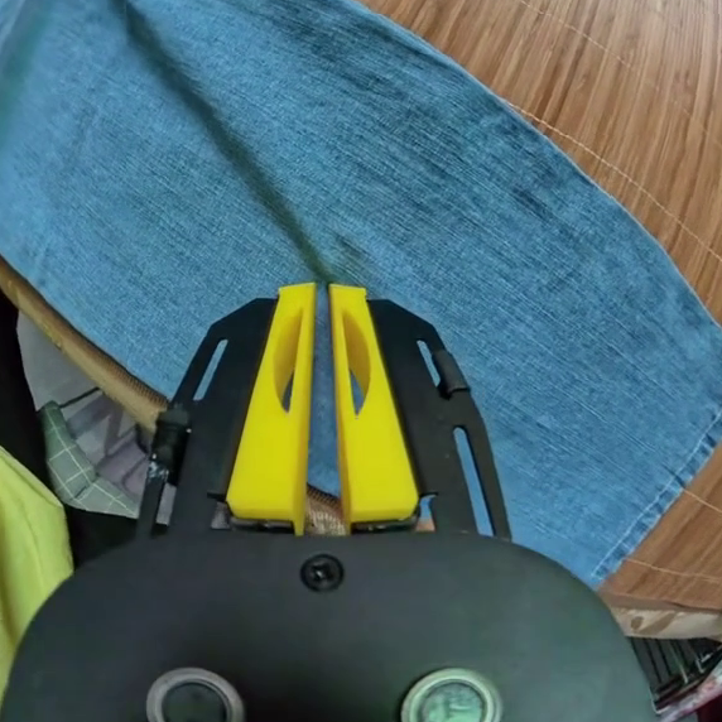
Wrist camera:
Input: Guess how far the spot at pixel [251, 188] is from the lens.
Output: About 165 mm.
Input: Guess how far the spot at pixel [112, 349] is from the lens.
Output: About 198 mm.
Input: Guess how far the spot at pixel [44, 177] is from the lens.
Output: About 172 mm.
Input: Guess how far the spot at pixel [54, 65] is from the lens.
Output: About 142 mm.
